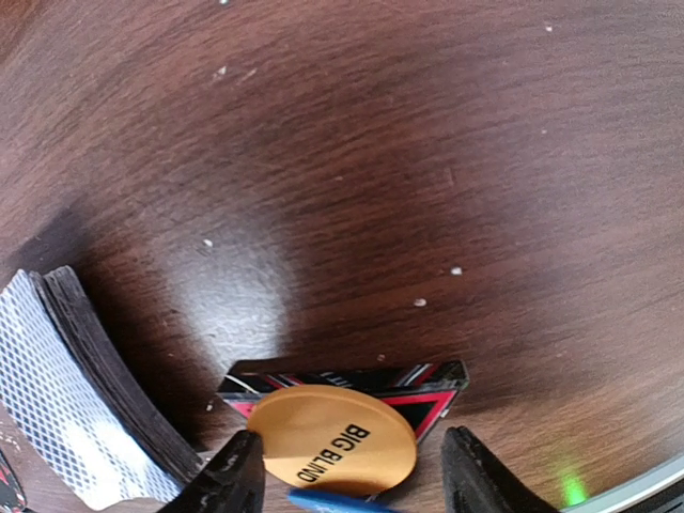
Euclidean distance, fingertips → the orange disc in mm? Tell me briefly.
About 11 mm.
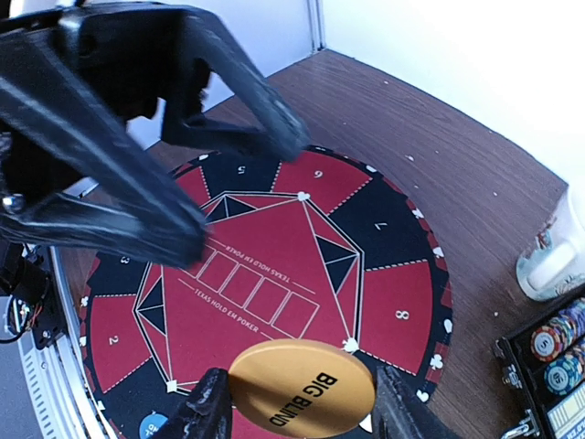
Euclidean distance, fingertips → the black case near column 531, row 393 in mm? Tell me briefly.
About 284 mm.
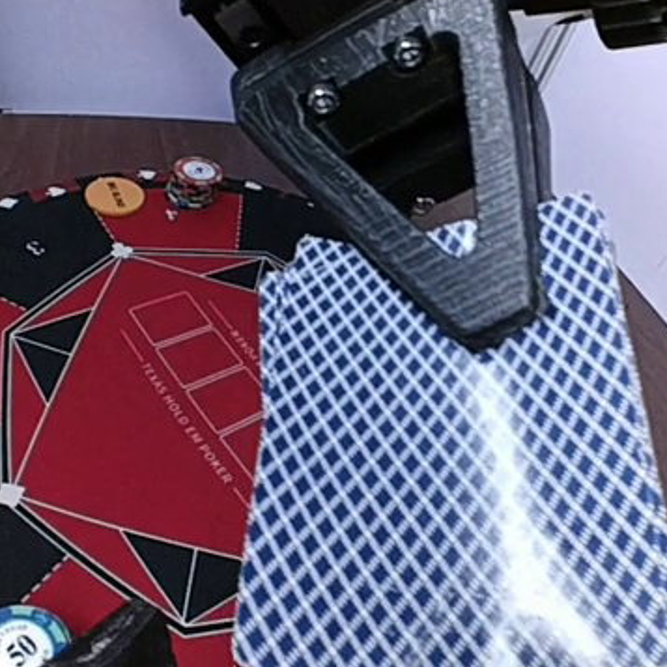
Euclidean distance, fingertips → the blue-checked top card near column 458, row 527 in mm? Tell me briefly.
About 23 mm.
